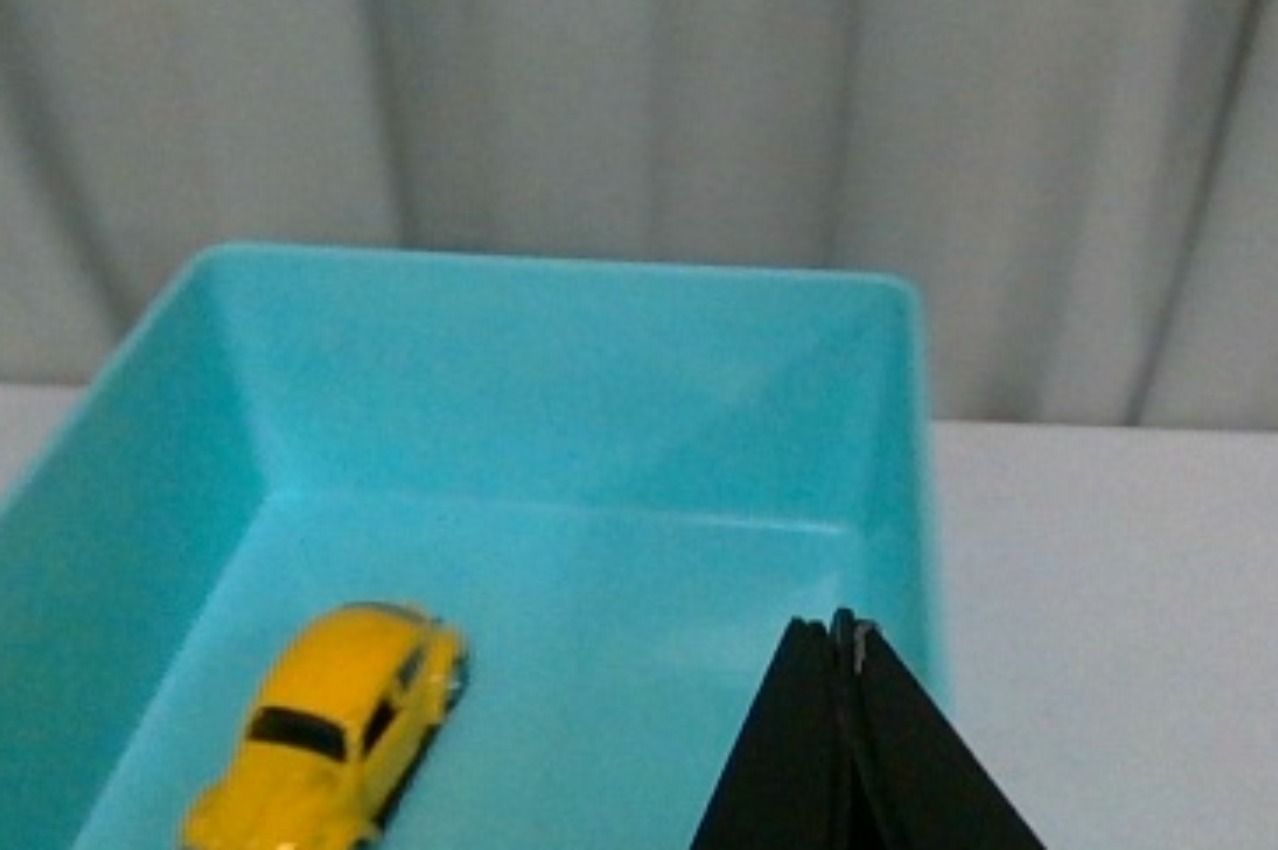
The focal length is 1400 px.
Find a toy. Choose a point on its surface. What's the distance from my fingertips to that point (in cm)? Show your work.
Where the fingertips would meet: at (800, 629), depth ~ 10.2 cm
Toy: at (355, 697), depth ~ 38.0 cm
Forward = object depth - fingertip depth = 38.0 - 10.2 = 27.8 cm
Right of the fingertips ~ -9.7 cm
Down from the fingertips ~ 7.7 cm
Distance = sqrt(forward**2 + right**2 + down**2) = sqrt(27.8**2 + (-9.7)**2 + 7.7**2) = 30.4 cm
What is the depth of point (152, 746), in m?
0.415
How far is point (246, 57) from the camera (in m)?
0.473
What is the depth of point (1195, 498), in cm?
52.7
